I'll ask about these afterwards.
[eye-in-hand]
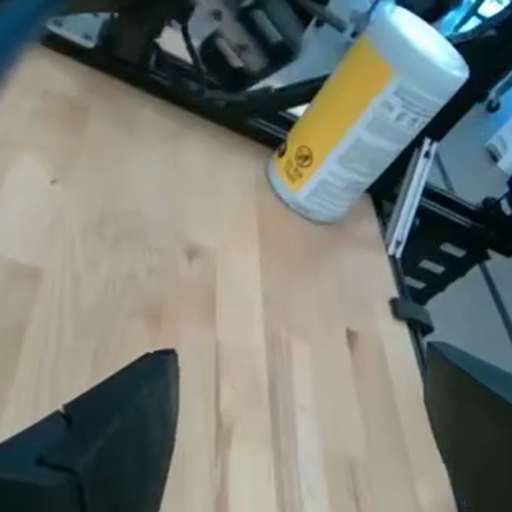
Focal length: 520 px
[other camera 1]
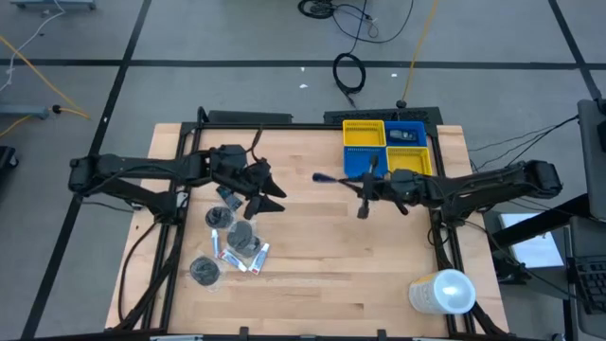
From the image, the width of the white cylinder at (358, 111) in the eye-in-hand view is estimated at 4.0 inches.
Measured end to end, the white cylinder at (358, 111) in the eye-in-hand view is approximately 8.7 inches.
